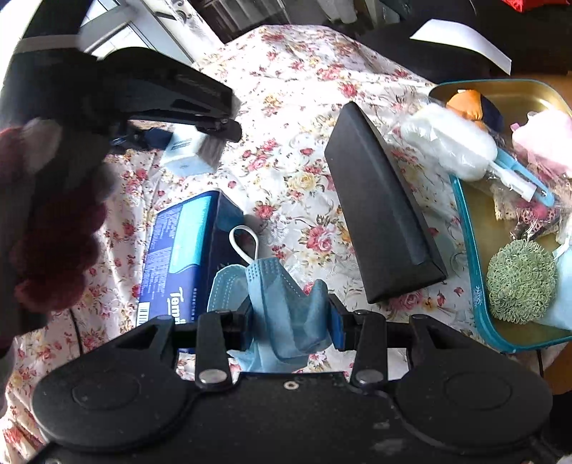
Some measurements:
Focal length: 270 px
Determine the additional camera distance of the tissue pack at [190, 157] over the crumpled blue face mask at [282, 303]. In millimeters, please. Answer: 57 mm
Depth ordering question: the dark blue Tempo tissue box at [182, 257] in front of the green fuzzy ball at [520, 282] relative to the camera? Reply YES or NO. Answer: NO
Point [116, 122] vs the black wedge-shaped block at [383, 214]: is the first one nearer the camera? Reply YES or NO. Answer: YES
